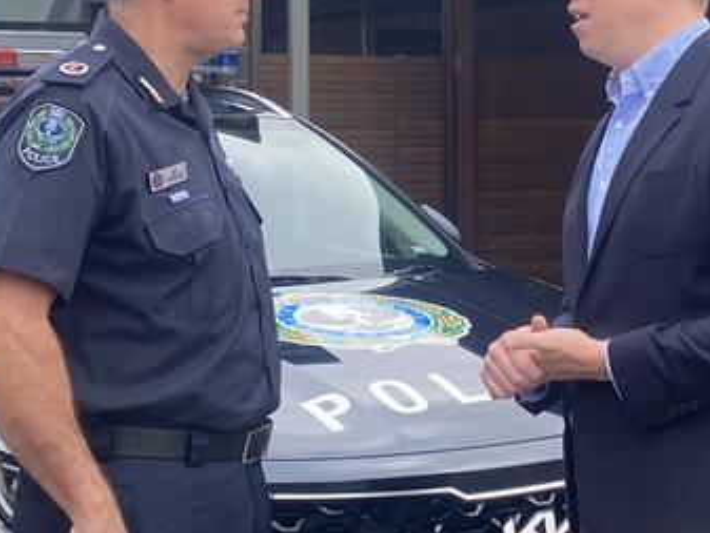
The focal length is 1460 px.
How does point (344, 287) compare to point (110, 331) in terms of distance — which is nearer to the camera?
point (110, 331)

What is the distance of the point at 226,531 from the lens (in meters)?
2.37

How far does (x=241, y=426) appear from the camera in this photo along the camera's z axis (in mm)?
2385

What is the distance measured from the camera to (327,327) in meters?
3.61

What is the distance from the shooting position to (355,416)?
10.2 feet

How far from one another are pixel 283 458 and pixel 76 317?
30.5 inches

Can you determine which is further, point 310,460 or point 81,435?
point 310,460

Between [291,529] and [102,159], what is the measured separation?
3.19 ft

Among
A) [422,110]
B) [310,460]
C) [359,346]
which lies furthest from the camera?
[422,110]

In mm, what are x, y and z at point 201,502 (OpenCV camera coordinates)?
(-244, 374, 2333)

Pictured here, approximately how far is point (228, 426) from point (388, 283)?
5.97ft

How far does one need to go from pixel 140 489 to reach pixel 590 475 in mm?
707

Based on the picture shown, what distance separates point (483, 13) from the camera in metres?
18.0

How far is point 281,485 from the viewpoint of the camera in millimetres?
2881

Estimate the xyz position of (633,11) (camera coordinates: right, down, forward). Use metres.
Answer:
(0.43, -0.40, 2.26)

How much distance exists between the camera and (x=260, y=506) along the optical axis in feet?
8.12

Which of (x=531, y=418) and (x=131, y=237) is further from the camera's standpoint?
(x=531, y=418)

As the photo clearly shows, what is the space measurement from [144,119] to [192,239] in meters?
0.21

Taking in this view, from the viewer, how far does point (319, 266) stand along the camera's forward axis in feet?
13.9

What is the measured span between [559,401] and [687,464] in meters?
0.38

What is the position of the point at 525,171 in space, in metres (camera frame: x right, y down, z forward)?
(1.45, -0.81, 12.38)

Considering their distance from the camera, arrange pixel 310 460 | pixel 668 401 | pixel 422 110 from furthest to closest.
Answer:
pixel 422 110, pixel 310 460, pixel 668 401

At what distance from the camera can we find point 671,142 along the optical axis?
2.18 m
